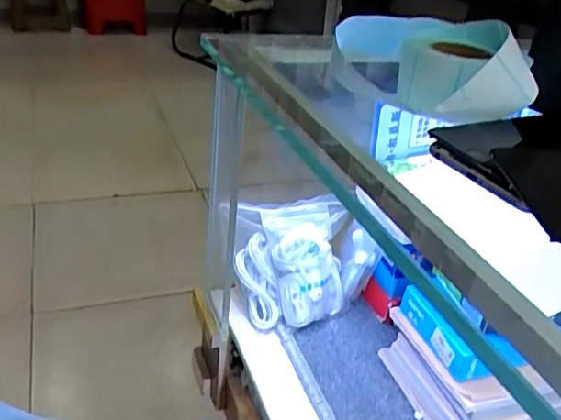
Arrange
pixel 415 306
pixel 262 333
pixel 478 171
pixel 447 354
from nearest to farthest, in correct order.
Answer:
pixel 478 171 < pixel 447 354 < pixel 415 306 < pixel 262 333

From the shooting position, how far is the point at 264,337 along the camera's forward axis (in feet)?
1.95

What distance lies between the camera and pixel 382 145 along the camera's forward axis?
0.62 metres

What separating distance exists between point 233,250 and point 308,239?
0.288 feet

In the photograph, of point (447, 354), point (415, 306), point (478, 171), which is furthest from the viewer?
point (415, 306)

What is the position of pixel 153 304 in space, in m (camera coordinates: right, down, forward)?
(-0.361, 0.271, 1.592)

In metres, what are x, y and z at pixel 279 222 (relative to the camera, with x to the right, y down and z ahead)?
(-0.001, 0.013, 0.596)

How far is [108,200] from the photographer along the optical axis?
1.98 metres

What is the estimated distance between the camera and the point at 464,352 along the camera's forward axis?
475 mm

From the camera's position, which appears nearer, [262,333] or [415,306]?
[415,306]

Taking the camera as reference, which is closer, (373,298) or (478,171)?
(478,171)

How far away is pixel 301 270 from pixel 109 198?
1.53 meters

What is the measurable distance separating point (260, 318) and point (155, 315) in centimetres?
104.3

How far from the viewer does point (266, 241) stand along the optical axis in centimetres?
60.2

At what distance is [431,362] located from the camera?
19.72 inches

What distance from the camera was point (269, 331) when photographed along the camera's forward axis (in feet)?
1.95

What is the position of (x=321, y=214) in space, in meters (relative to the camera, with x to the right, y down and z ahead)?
(0.046, 0.005, 0.625)

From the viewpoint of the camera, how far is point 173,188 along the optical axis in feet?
7.62

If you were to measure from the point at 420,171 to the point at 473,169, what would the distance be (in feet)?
1.10

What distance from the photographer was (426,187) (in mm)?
635

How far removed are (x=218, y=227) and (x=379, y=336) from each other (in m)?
0.21

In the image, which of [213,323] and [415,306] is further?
[213,323]

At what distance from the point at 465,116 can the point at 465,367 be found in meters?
0.24
